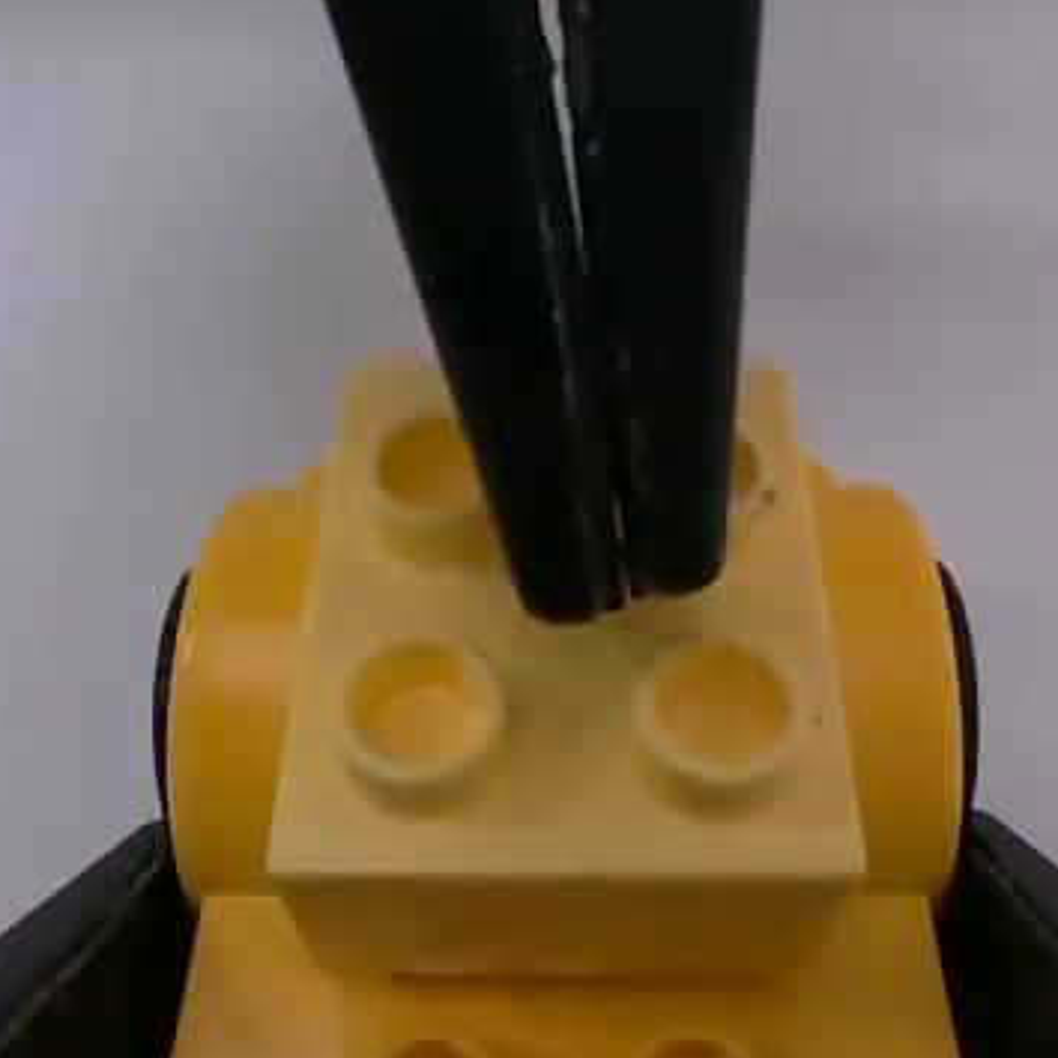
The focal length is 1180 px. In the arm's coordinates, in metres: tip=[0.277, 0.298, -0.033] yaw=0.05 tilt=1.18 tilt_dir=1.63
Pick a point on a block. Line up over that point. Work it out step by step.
Block: at (623, 793)
Spot straight below the gripper: (571, 885)
Error right in the image: about 0.004 m
Error up in the image: about -0.009 m (measured parallel to the ground, though from here the point appears above the landing spot)
Image right, in the arm's axes = (cos(yaw), sin(yaw)) = (cos(0.05), sin(0.05)) = (0.999, 0.050)
Image up, in the arm's axes = (-sin(yaw), cos(yaw)) = (-0.050, 0.999)
Move = error right * image right + error up * image up = 0.004 * (0.999, 0.050) + (-0.009) * (-0.050, 0.999) = (0.004, -0.009) m
Goal = tip + move = (0.277, 0.298) + (0.004, -0.009) = (0.281, 0.289) m
Distance to move = sqrt(0.004^2 + (-0.009)^2) = 0.010 m
Lined up to begin with (within 0.02 m)? 0.010 < 0.02, so yes
